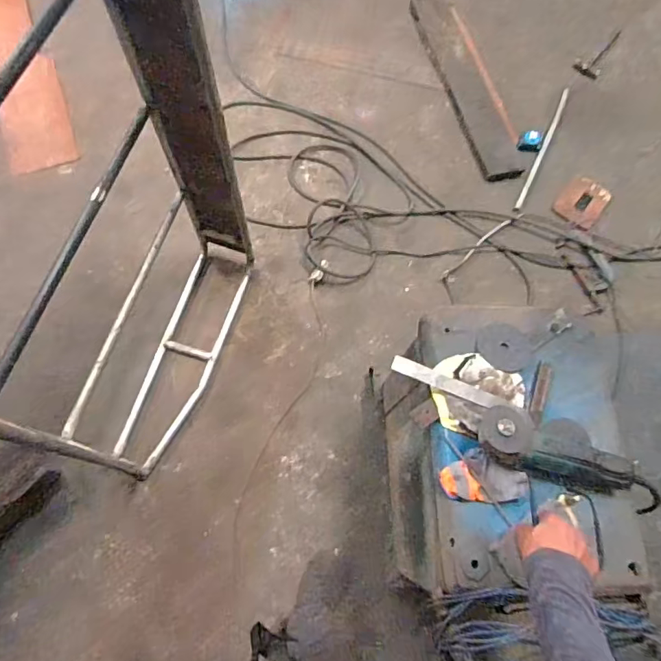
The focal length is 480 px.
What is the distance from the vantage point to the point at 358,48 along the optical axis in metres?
2.105

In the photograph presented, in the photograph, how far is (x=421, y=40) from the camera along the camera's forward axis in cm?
216.4

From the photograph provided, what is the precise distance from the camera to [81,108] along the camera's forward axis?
1793 millimetres

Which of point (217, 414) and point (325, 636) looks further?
point (217, 414)

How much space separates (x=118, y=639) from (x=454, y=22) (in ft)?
8.659

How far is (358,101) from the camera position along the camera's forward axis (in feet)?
6.652

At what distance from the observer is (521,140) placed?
1.915 meters

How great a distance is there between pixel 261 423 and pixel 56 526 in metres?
0.663

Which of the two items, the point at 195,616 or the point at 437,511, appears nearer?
the point at 437,511

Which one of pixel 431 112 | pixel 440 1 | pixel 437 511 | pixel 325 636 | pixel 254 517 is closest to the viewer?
pixel 437 511

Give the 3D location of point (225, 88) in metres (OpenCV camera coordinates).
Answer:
(-0.418, -0.962, 1.881)

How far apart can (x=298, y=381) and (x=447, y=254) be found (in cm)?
68.8

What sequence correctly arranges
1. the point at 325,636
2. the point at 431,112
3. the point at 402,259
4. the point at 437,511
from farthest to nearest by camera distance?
1. the point at 431,112
2. the point at 402,259
3. the point at 325,636
4. the point at 437,511

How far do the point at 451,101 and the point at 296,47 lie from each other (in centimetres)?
72.5

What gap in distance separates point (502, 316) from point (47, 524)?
1.380 metres

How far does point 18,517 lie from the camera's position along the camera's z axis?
137.8 centimetres

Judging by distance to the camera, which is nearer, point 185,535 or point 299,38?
point 185,535

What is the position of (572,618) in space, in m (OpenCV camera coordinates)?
(0.282, 0.337, 0.584)

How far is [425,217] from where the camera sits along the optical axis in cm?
172.6

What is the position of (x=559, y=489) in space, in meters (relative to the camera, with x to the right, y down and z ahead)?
(0.416, 0.290, 0.903)

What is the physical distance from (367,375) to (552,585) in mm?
960

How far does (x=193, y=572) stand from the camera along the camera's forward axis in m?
1.378

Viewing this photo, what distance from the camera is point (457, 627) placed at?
0.840m
